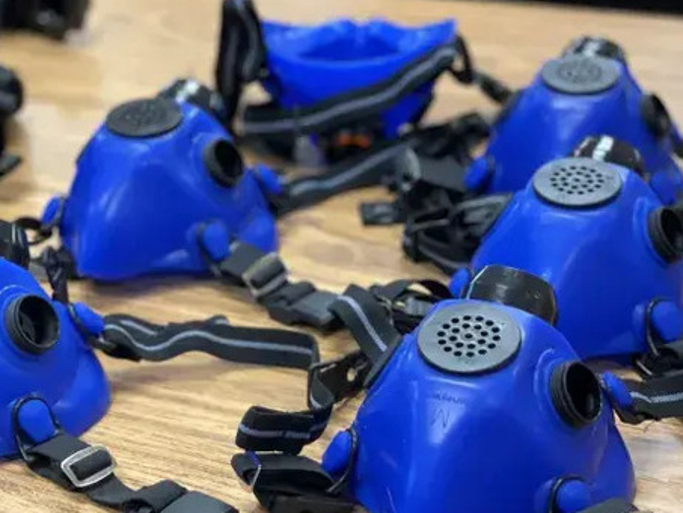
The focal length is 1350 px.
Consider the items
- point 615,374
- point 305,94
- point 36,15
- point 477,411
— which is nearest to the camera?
point 477,411

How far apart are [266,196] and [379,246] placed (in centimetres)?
11

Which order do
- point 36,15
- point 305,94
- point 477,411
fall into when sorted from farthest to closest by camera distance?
1. point 36,15
2. point 305,94
3. point 477,411

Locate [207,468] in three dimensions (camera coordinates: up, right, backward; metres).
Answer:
(-0.13, -0.08, -0.84)

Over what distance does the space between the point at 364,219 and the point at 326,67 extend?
0.16 metres

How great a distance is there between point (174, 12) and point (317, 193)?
0.44 metres

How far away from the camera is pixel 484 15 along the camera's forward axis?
1.44 metres

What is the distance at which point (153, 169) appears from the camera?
3.31 feet

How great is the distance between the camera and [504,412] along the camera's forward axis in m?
0.74

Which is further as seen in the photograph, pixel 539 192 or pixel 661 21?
pixel 661 21

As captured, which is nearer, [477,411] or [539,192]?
[477,411]

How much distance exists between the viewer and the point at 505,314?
2.57 feet

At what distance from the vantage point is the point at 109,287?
1.03 metres

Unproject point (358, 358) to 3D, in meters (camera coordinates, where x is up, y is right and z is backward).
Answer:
(-0.07, 0.01, -0.91)

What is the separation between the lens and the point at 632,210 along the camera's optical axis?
908 mm

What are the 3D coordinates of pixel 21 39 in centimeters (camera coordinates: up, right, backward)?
(23, -34, -145)

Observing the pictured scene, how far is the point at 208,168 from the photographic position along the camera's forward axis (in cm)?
103

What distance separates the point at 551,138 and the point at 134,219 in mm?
323

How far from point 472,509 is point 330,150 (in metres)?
0.53

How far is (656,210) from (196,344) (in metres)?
0.33

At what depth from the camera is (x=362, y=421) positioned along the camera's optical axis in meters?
0.79

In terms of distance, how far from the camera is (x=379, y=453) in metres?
0.77

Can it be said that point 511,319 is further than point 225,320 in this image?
No
